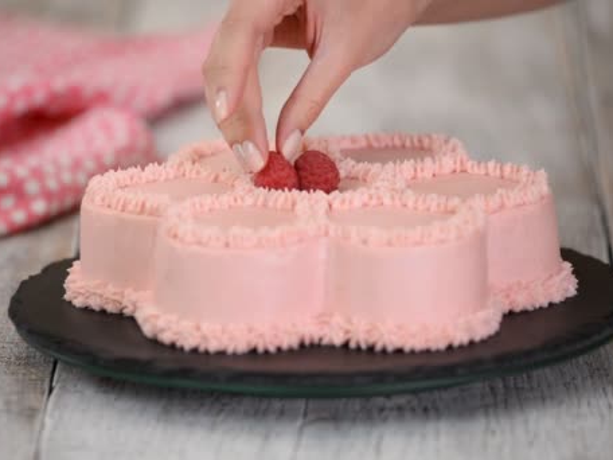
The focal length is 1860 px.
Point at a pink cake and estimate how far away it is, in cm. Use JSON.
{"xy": [320, 248], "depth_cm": 88.8}
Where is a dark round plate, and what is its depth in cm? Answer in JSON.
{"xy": [320, 362], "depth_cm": 84.8}
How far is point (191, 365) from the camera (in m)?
0.844
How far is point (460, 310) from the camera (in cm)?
87.6
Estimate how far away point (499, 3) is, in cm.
117.9
